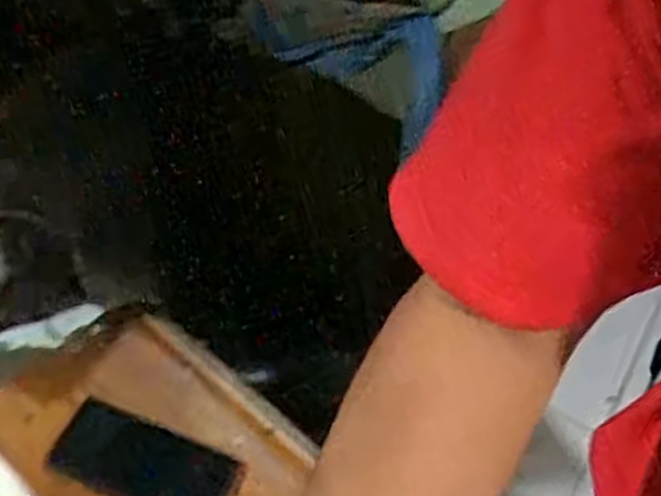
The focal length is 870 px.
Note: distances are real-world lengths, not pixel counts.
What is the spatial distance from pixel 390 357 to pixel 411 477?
0.183 ft

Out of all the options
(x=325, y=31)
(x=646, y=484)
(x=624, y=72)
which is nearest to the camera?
(x=624, y=72)

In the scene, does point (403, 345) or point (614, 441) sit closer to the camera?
point (403, 345)

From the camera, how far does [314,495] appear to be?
0.419 metres

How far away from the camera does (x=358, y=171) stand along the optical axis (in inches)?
39.40

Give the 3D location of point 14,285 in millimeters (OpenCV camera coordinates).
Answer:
(-553, 64, 1599)

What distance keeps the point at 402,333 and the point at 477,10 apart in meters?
0.568

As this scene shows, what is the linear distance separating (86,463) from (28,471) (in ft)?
0.164

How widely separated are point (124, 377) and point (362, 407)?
52.4 centimetres

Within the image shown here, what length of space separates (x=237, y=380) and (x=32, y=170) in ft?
2.261

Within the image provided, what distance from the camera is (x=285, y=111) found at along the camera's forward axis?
89.5cm

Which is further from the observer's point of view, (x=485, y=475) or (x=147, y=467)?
(x=147, y=467)

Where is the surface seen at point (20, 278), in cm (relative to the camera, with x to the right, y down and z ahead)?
(-54.3, 5.3, 160.2)

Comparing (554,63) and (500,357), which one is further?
(500,357)

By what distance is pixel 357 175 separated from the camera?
1.010m

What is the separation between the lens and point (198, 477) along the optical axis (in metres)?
0.845

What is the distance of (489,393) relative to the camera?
411 mm

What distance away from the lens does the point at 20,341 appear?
5.401 feet

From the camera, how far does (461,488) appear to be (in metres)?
0.414

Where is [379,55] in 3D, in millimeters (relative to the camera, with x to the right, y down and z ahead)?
(50, -194, 871)

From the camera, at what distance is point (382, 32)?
33.59 inches

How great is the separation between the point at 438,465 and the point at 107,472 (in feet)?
1.705

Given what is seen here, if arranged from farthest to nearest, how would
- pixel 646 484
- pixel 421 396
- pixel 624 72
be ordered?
pixel 646 484
pixel 421 396
pixel 624 72
